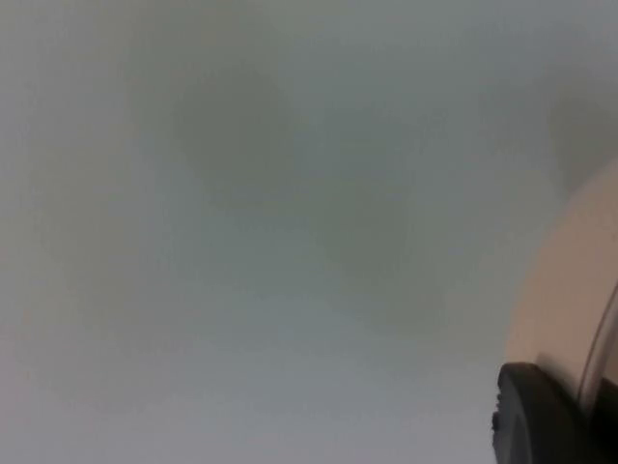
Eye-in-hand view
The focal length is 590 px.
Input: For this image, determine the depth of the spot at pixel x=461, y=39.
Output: around 26.4 cm
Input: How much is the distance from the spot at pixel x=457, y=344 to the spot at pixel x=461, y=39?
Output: around 13.6 cm
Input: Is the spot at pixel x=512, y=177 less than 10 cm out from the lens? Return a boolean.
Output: false
